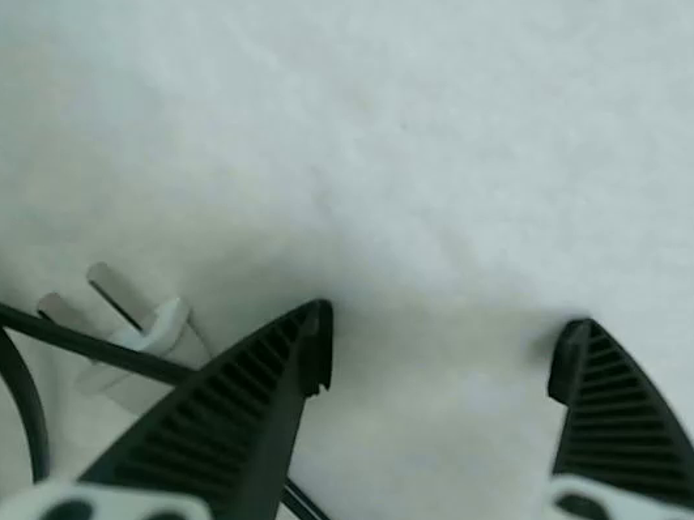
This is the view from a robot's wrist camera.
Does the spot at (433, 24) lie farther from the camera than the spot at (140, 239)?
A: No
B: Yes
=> A
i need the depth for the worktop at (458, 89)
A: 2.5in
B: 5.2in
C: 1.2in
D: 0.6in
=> B
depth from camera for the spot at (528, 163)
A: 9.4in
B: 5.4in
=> B
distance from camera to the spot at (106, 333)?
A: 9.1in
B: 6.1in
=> B
